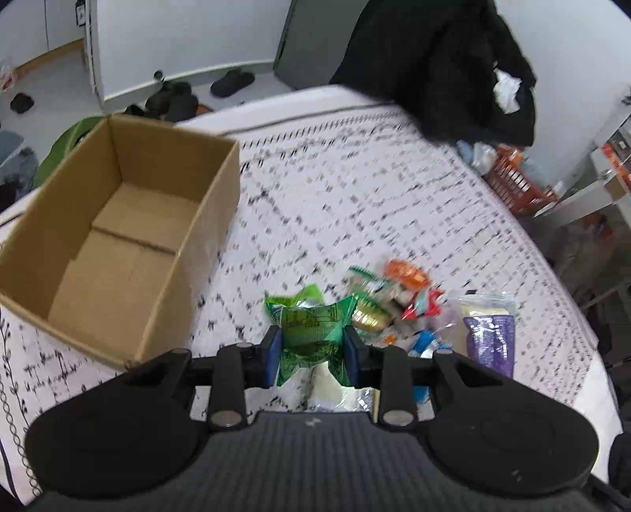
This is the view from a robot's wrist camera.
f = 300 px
1. What's the spatial distance between pixel (387, 279) and the green snack packet at (309, 331)?
0.183 m
